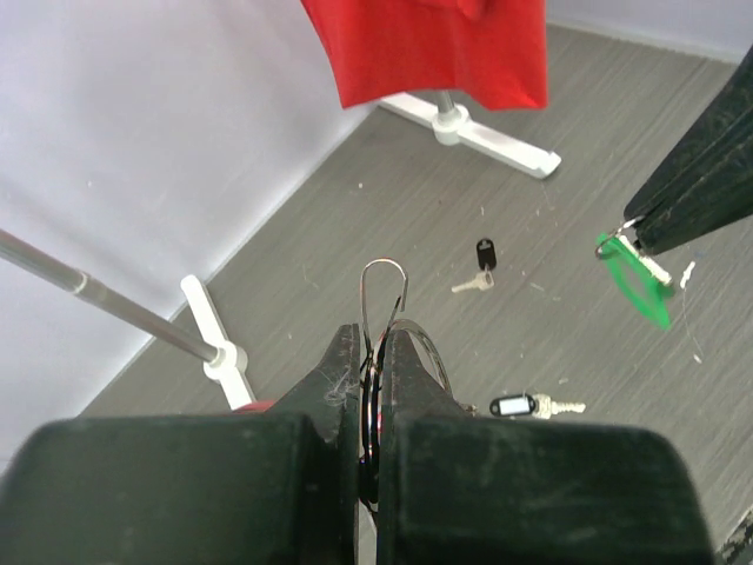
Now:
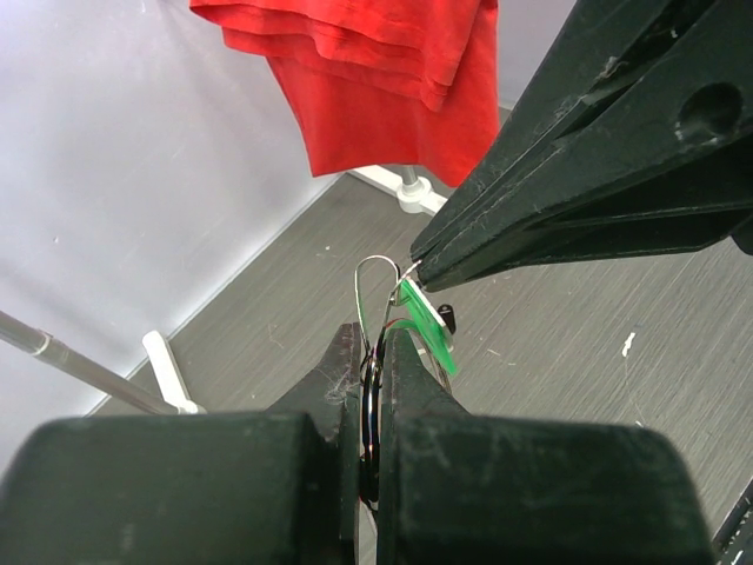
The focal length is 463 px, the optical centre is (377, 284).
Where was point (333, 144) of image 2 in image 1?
[363, 69]
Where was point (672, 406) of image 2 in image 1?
[736, 340]
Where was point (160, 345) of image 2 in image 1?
[198, 289]
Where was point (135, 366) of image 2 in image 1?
[176, 309]
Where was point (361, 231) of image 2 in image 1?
[395, 166]
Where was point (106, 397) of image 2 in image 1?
[151, 338]
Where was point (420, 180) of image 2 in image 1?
[457, 108]
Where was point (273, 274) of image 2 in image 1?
[306, 215]
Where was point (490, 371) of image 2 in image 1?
[533, 306]
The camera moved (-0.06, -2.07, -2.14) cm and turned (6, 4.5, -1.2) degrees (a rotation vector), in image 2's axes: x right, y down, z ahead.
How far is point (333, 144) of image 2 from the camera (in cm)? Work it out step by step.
Match in image 1: (363, 69)
Lens distortion: small
Corrected for the turn = (363, 69) rotated by (-6, -4.5, 1.2) degrees = (332, 124)
Disparity in y = 124 − 144 = -20 px
Pixels from centre = 124 − 284 = -160 px
Depth = (focal length × move down − pixels from centre × move ahead) ÷ disparity = (463 × (-2.07) − (-160) × (-2.14)) ÷ (-20) = (-958.41 − 342.4) ÷ (-20) = -1300.81 ÷ (-20) = 65.0 cm
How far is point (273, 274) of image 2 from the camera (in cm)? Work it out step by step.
Match in image 1: (306, 215)
Lens distortion: small
Corrected for the turn = (306, 215) rotated by (-6, -4.5, 1.2) degrees = (270, 261)
Disparity in y = 261 − 274 = -13 px
Pixels from centre = 261 − 284 = -23 px
Depth = (focal length × move down − pixels from centre × move ahead) ÷ disparity = (463 × (-2.07) − (-23) × (-2.14)) ÷ (-13) = (-958.41 − 49.22) ÷ (-13) = -1007.63 ÷ (-13) = 77.5 cm
